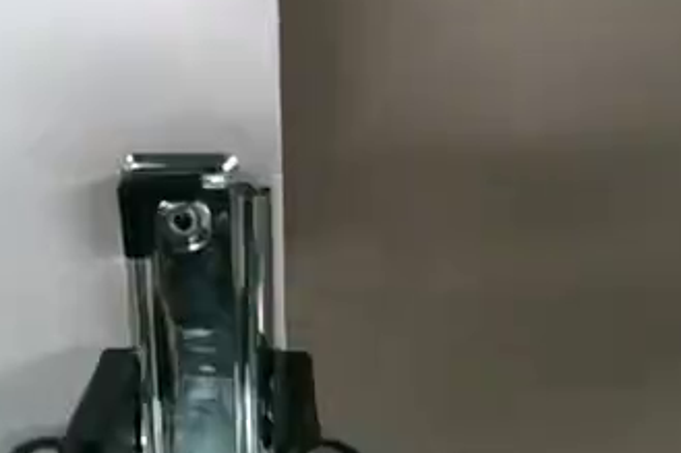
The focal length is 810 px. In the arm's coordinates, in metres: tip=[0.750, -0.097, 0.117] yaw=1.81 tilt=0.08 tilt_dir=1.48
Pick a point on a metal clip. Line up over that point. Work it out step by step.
Metal clip: pixel (191, 307)
Going straight down, the gripper lands at: (209, 393)
Gap right in the image ≈ -0.003 m
Gap up in the image ≈ 0.020 m
Image right, in the arm's axes = (cos(yaw), sin(yaw)) = (cos(1.81), sin(1.81)) = (-0.237, 0.972)
Image up, in the arm's axes = (-sin(yaw), cos(yaw)) = (-0.972, -0.237)
Move = gap right × image right + gap up × image up = -0.003 × (-0.237, 0.972) + 0.020 × (-0.972, -0.237) = (-0.019, -0.008) m
Goal = tip + move = (0.750, -0.097) + (-0.019, -0.008) = (0.731, -0.105) m
Distance to move = √((-0.019)² + (-0.008)²) = 0.021 m
Already lined up (within 0.02 m)? 0.021 ≥ 0.02, so no
